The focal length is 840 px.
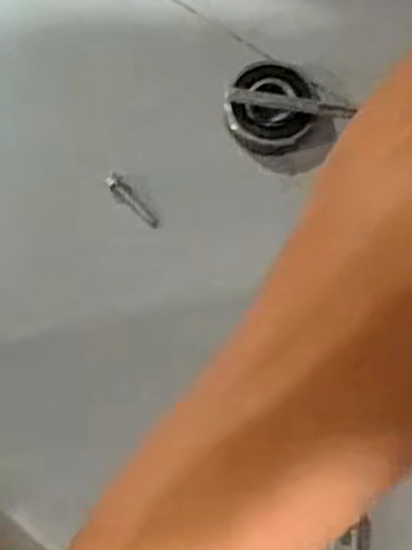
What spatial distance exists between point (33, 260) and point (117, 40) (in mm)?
158

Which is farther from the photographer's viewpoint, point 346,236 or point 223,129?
point 223,129

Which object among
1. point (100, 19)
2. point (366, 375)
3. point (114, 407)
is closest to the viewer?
point (366, 375)

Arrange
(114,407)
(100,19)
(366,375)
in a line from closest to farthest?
(366,375), (114,407), (100,19)

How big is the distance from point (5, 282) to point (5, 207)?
48 mm

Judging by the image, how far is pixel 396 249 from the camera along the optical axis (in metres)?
0.205

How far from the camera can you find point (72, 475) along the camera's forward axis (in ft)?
1.577

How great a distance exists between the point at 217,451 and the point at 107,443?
0.281m

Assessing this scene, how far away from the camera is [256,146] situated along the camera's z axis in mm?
527

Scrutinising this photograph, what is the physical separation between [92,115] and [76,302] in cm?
12.1

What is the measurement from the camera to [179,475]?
224 mm

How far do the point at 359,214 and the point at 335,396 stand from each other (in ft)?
0.152

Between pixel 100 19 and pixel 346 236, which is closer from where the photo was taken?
pixel 346 236

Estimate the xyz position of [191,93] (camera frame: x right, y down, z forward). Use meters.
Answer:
(-0.009, -0.118, 0.536)

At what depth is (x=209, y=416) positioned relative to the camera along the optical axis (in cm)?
22.7

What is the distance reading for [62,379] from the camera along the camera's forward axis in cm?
50.0

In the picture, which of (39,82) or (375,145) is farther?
(39,82)

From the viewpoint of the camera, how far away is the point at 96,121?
531mm

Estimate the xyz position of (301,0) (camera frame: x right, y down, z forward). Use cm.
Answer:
(6.5, -18.6, 55.9)

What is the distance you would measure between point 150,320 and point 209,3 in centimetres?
21.7

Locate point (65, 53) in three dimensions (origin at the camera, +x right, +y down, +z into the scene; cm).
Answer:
(-9.3, -14.7, 54.1)

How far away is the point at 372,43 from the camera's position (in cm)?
55.0

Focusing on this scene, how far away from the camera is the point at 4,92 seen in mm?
533
